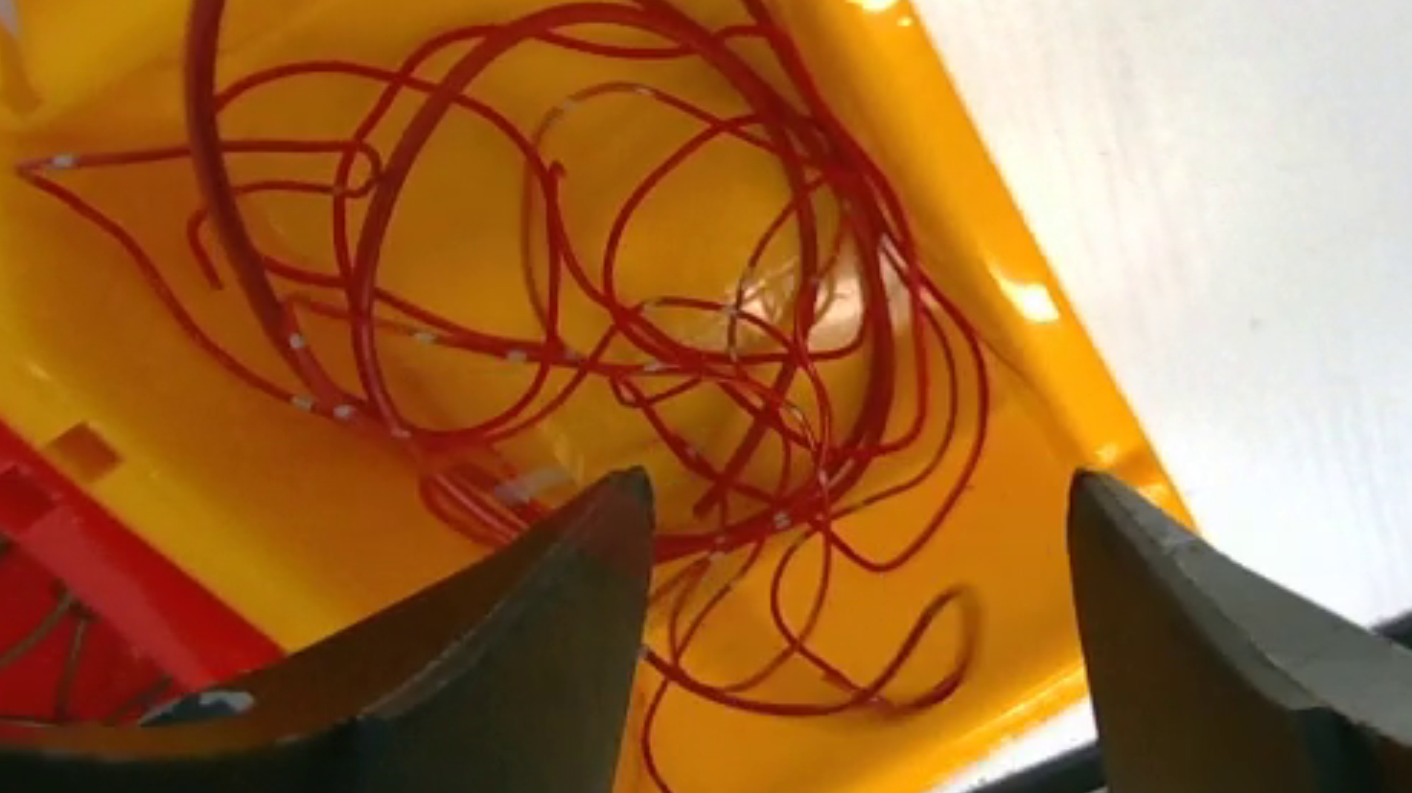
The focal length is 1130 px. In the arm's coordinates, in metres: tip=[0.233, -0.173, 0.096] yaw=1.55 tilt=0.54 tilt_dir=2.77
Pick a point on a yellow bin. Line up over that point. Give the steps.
Yellow bin: pixel (93, 346)
Spot straight below the gripper: (777, 298)
Error right in the picture ≈ -0.096 m
Error up in the picture ≈ 0.020 m (as if seen from straight overhead; perspective puts the point's pixel below the landing spot)
Picture right, in the arm's axes = (cos(yaw), sin(yaw)) = (cos(1.55), sin(1.55)) = (0.021, 1.000)
Picture up, in the arm's axes = (-sin(yaw), cos(yaw)) = (-1.000, 0.021)
Move = error right * picture right + error up * picture up = -0.096 * (0.021, 1.000) + 0.020 * (-1.000, 0.021) = (-0.022, -0.096) m
Goal = tip + move = (0.233, -0.173) + (-0.022, -0.096) = (0.211, -0.269) m
Length of the move = sqrt((-0.022)^2 + (-0.096)^2) = 0.098 m
Lined up before the move (within 0.02 m)? 0.098 >= 0.02, so no
